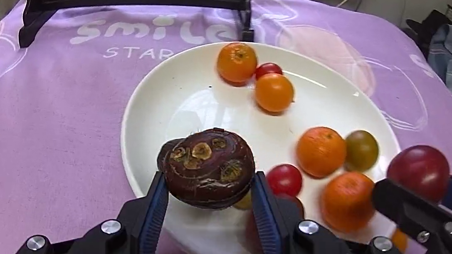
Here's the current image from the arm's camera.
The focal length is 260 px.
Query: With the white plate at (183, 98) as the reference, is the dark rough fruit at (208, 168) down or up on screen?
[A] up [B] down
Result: [B]
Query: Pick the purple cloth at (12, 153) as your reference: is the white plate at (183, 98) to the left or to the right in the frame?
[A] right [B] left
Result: [A]
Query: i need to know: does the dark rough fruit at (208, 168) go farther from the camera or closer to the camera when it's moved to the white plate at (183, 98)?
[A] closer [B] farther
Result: [B]
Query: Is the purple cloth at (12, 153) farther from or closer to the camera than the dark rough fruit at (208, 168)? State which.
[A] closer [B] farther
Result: [B]
